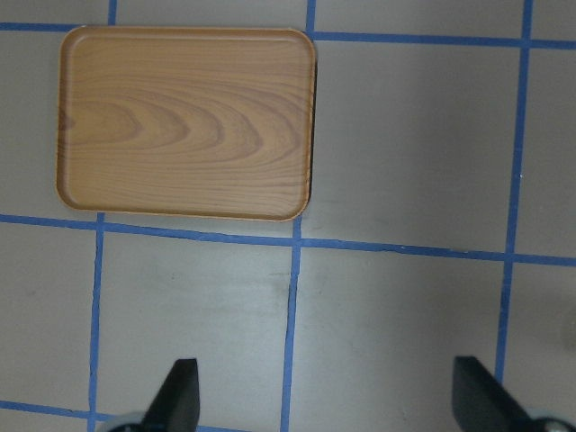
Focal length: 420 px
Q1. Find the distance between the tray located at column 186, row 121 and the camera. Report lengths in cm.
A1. Approx. 49.4 cm

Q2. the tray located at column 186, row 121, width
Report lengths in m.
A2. Approx. 0.307 m

